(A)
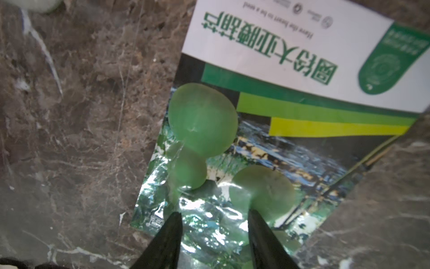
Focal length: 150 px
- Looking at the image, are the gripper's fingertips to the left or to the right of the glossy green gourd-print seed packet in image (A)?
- left
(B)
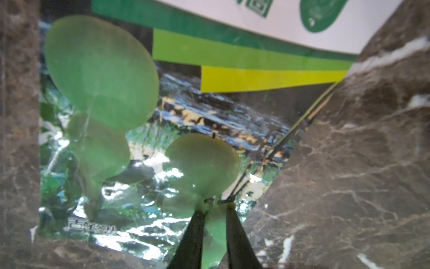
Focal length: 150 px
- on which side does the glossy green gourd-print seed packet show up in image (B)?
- left
